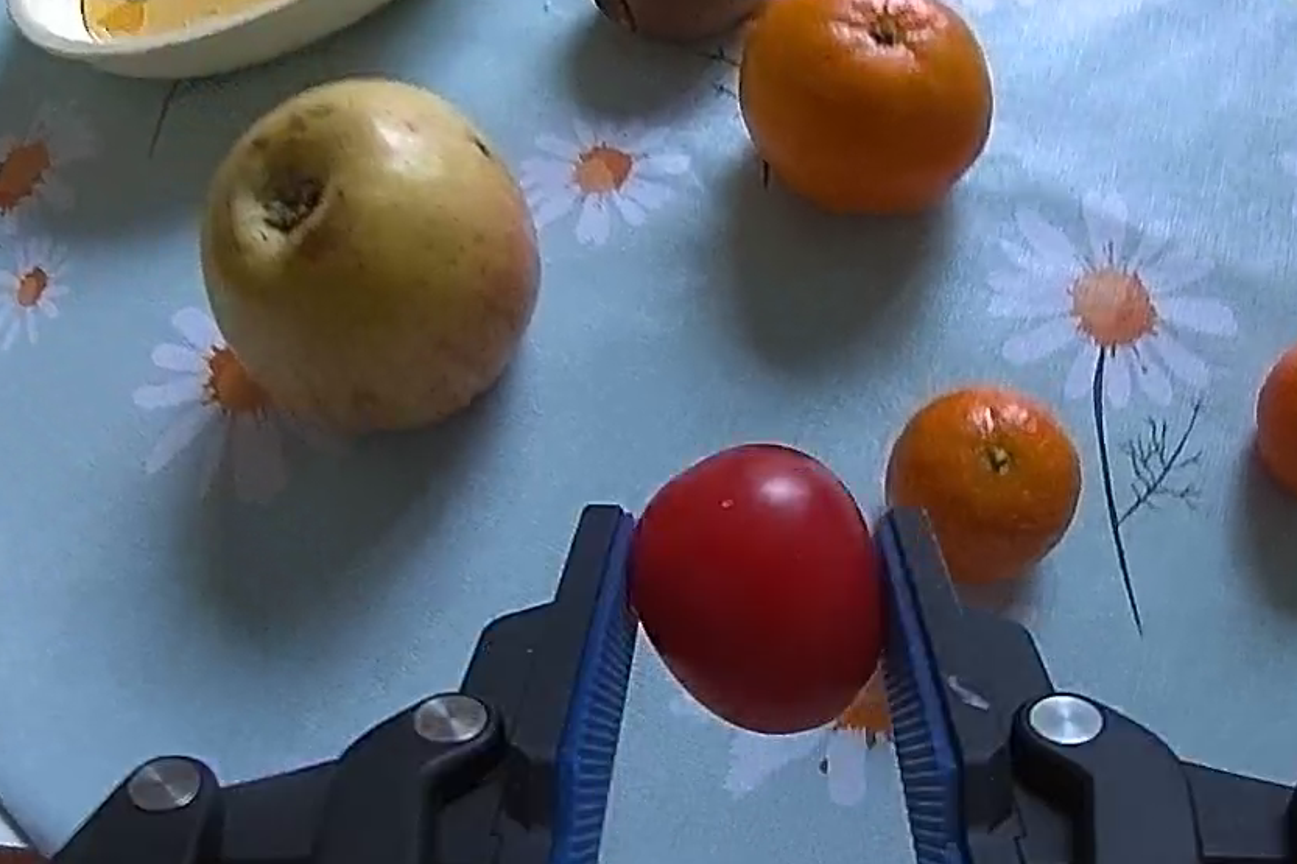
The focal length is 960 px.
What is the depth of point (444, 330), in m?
0.171
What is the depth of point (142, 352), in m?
0.209
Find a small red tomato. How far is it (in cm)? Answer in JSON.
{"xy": [757, 587], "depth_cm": 10.1}
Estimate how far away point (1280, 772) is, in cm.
15.8
